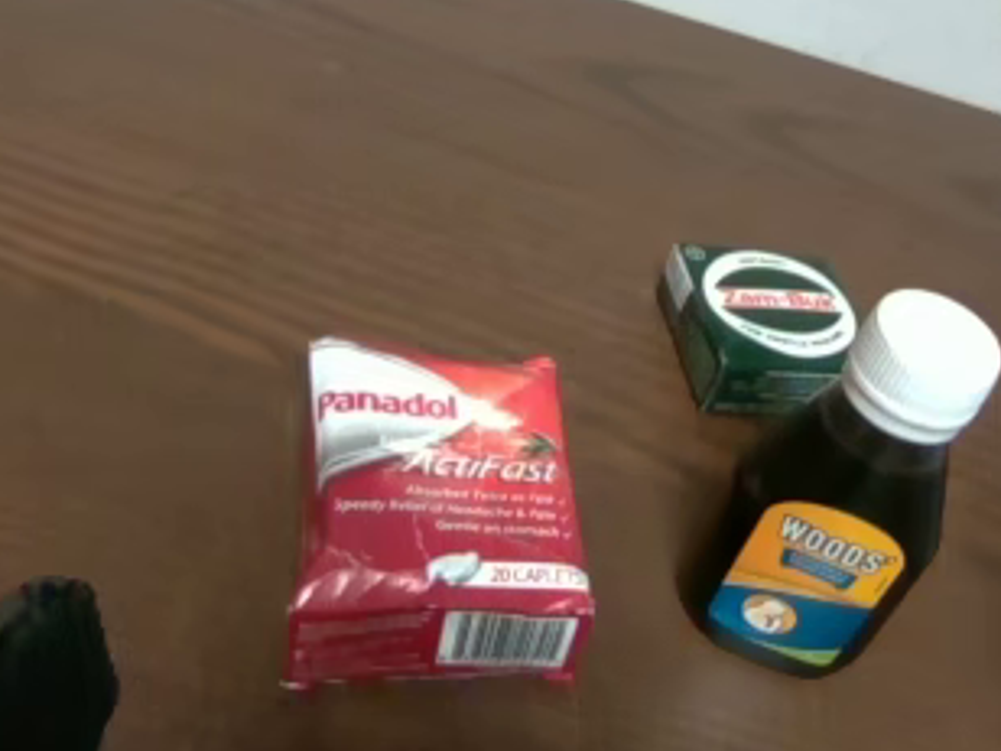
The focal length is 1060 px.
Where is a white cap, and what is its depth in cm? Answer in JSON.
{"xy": [924, 352], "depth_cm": 22.4}
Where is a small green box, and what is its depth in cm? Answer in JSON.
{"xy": [758, 313], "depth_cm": 35.9}
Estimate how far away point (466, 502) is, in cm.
25.6
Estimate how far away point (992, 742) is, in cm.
28.1
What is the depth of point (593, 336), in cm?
37.3
